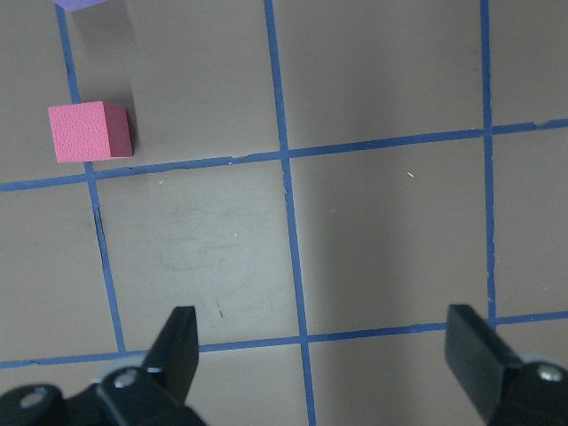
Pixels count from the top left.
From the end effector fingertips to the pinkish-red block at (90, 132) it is 384 mm.
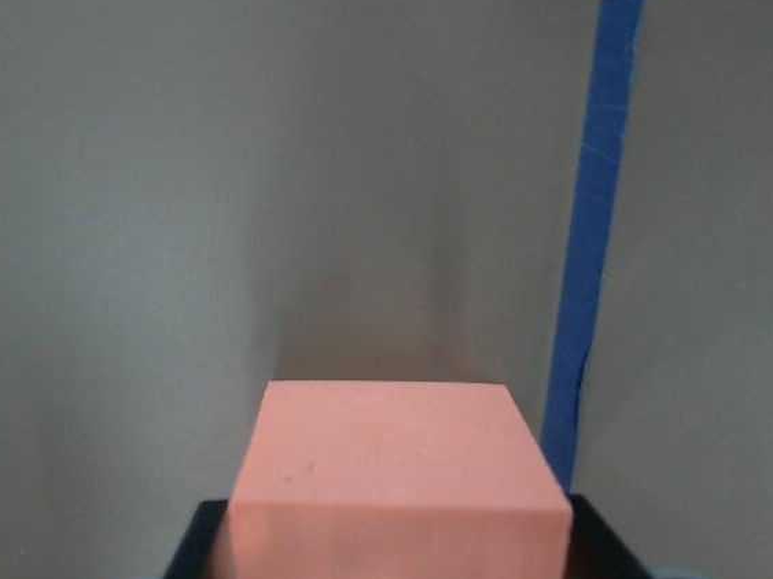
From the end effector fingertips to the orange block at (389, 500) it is 53 mm.
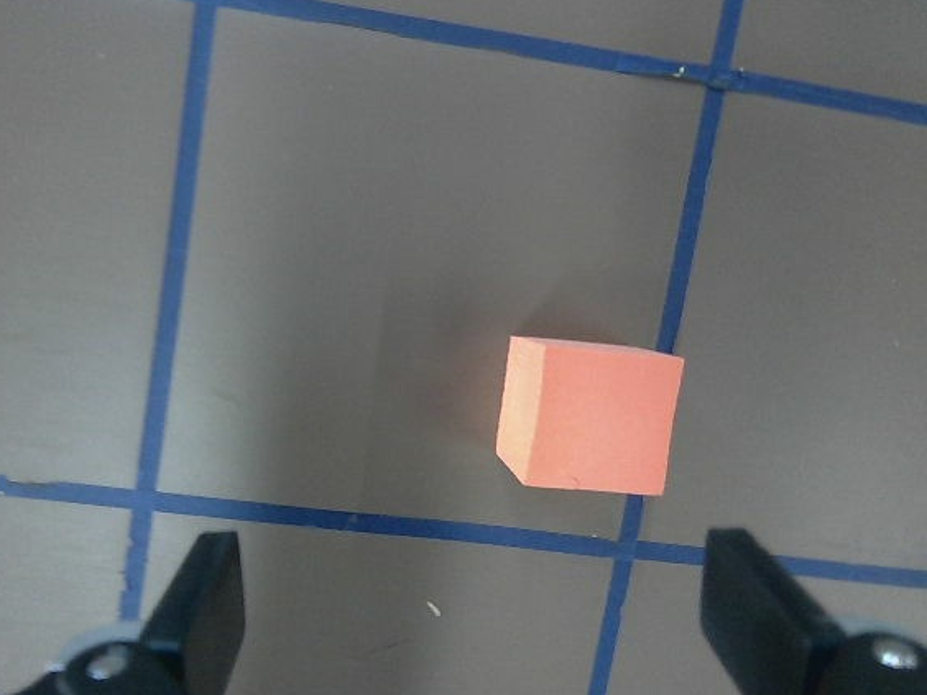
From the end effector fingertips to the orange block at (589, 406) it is 178 mm.
